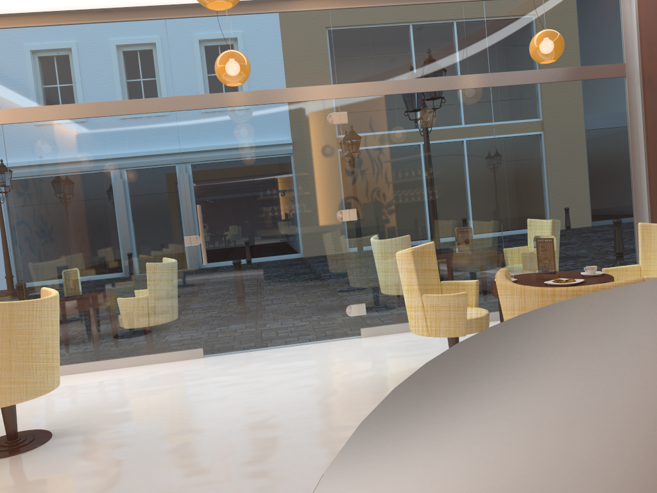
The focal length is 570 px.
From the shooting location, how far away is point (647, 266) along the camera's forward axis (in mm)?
4643

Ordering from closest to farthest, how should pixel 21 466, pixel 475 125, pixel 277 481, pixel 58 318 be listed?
pixel 277 481 < pixel 21 466 < pixel 58 318 < pixel 475 125

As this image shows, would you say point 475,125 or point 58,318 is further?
point 475,125

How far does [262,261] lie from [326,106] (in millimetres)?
1720

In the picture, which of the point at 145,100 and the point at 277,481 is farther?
the point at 145,100

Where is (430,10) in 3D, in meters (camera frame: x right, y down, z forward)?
(1.06, -2.45, 5.91)

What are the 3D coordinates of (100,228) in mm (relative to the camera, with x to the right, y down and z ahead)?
(-2255, -181, 5624)

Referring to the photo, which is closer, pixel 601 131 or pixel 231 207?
pixel 231 207

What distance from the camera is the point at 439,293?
4.81 m

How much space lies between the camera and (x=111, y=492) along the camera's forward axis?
302 centimetres

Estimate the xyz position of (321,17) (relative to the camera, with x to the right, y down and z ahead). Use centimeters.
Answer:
(-7, -232, 578)

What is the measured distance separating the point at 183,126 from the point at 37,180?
149cm

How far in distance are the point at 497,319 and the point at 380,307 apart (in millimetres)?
1296

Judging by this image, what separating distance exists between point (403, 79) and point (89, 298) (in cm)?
389

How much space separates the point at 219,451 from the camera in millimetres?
3408

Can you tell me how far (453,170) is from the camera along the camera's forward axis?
19.8 ft

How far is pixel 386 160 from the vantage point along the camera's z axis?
594cm

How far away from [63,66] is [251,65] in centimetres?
181

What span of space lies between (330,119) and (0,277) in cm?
360

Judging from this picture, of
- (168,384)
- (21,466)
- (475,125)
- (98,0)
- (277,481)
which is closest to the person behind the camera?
(277,481)

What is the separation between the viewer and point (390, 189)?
596 centimetres

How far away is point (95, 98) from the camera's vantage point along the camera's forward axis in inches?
219

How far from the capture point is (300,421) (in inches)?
148
